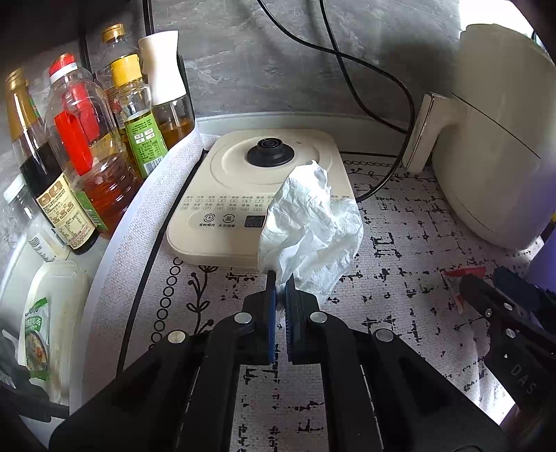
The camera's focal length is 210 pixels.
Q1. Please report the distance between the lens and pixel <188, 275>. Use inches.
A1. Roughly 6.8 inches

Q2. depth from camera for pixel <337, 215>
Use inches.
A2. Roughly 4.8 inches

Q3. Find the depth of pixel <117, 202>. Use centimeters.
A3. Roughly 18.2 centimeters

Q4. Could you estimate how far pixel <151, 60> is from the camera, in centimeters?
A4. Roughly 16.8 centimeters

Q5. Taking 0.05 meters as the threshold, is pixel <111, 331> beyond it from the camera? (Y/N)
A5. Y

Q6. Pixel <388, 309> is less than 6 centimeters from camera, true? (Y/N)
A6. N

